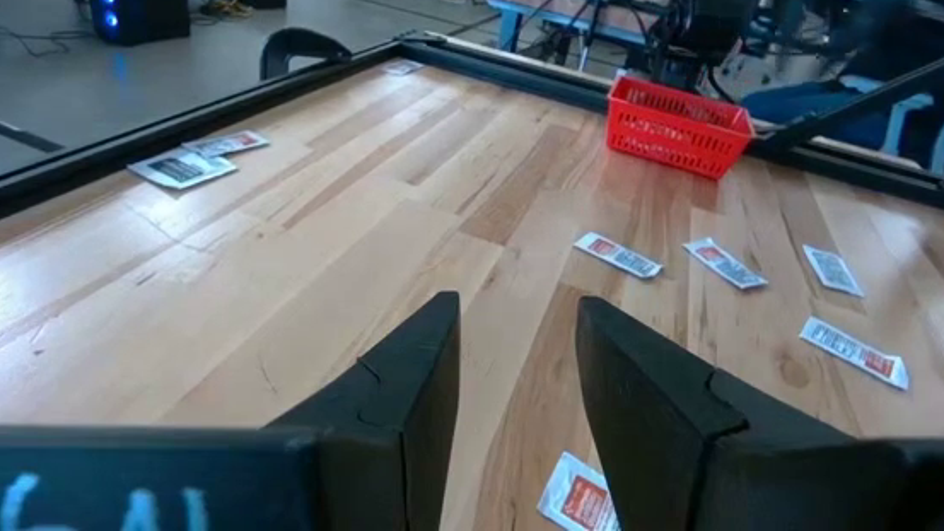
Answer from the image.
If someone dragged the thin white packet near (878, 362) to the red-printed packet near (574, 504), would that drag bring the object closer to the camera or farther from it? closer
Would the red-printed packet near (574, 504) have to move left to line up with the gripper? Yep.
Does the thin white packet near (878, 362) have to be shifted right or left in the frame to come in line with the gripper? left
